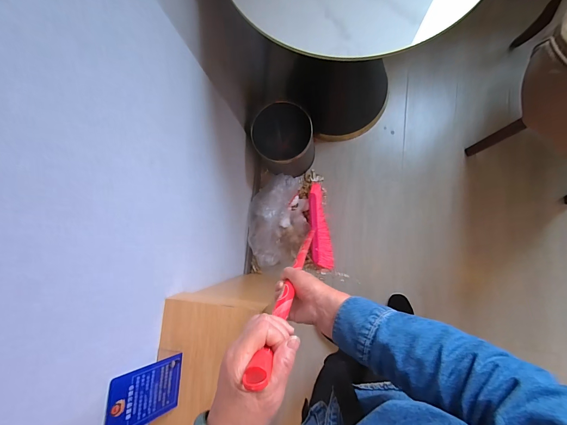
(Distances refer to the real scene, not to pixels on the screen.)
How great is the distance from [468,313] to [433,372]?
920 millimetres

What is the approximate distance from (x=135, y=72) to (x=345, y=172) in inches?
34.52

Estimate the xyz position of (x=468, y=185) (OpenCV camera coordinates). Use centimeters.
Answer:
(67.1, -9.9, 110.1)

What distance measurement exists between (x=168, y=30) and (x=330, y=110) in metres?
0.704

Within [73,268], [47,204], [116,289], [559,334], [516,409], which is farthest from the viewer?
[559,334]

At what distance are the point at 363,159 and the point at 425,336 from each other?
899 millimetres

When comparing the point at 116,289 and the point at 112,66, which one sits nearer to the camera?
the point at 112,66

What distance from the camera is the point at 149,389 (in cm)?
52.5

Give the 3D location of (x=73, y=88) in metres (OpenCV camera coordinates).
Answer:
(-0.242, -0.143, 0.351)

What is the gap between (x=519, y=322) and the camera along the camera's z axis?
1049mm

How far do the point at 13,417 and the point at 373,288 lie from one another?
3.461 feet

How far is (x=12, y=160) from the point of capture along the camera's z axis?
0.949 feet

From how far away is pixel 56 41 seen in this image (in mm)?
321

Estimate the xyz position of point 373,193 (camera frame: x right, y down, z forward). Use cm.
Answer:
(34.9, -7.3, 117.8)

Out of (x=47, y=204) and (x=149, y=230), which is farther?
(x=149, y=230)

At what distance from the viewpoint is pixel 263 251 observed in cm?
121.4

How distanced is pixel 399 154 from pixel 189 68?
2.755ft

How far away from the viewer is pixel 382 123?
1.157 meters

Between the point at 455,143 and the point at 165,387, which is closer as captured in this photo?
the point at 165,387

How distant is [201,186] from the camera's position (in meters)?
0.730

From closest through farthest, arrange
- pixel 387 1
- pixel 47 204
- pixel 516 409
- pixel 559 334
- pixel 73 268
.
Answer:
pixel 516 409
pixel 47 204
pixel 73 268
pixel 387 1
pixel 559 334

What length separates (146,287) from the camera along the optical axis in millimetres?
546

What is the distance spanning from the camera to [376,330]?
38.2 centimetres
